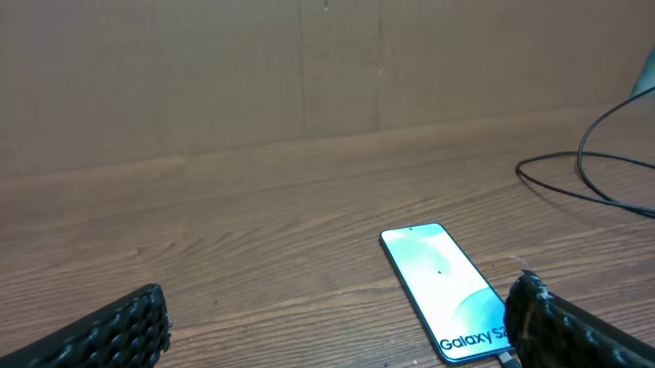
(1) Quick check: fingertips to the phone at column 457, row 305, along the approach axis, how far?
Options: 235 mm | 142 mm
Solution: 142 mm
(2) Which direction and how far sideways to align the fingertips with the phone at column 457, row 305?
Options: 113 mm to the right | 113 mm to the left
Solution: 113 mm to the right
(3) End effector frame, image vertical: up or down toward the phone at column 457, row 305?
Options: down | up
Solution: down
